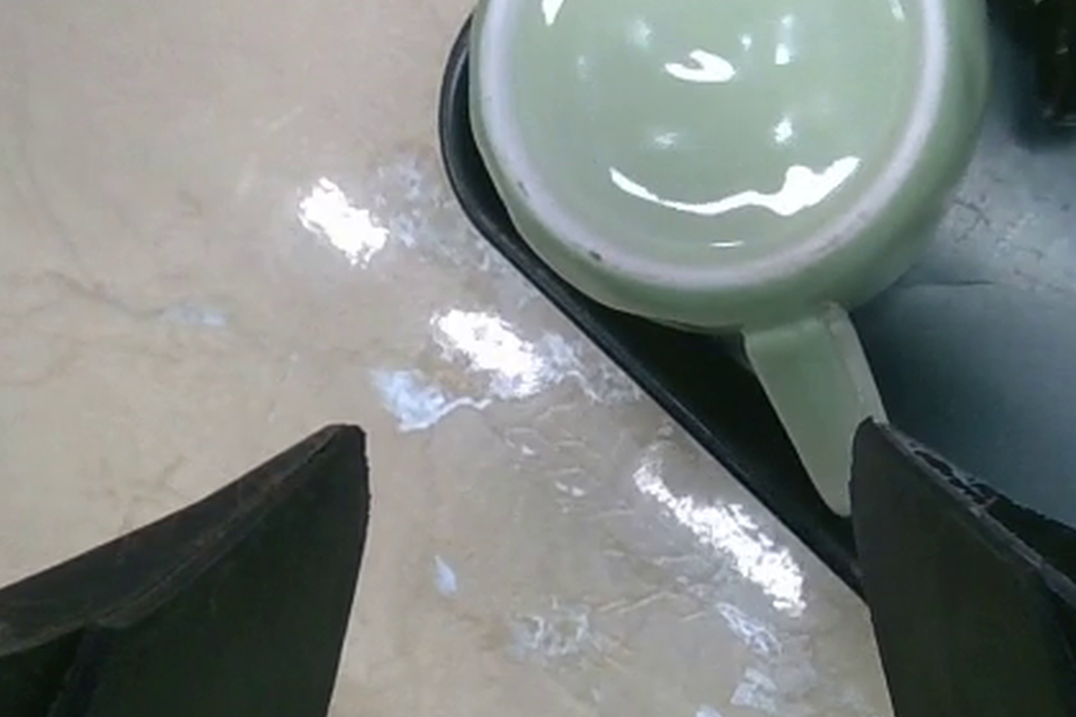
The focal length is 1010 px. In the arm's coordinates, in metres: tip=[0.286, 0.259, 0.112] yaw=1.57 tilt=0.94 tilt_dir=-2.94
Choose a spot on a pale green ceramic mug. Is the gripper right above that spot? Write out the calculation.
Pale green ceramic mug: at (728, 55)
Where the gripper would land: (698, 418)
Error right in the image: about 0.018 m
Error up in the image: about 0.057 m
Image right, in the arm's axes = (cos(yaw), sin(yaw)) = (cos(1.57), sin(1.57)) = (0.001, 1.000)
Image up, in the arm's axes = (-sin(yaw), cos(yaw)) = (-1.000, 0.001)
Move = error right * image right + error up * image up = 0.018 * (0.001, 1.000) + 0.057 * (-1.000, 0.001) = (-0.057, 0.018) m
Goal = tip + move = (0.286, 0.259) + (-0.057, 0.018) = (0.229, 0.277) m
Length of the move = sqrt((-0.057)^2 + 0.018^2) = 0.060 m
Lined up (within 0.02 m)? 0.060 >= 0.02, so no
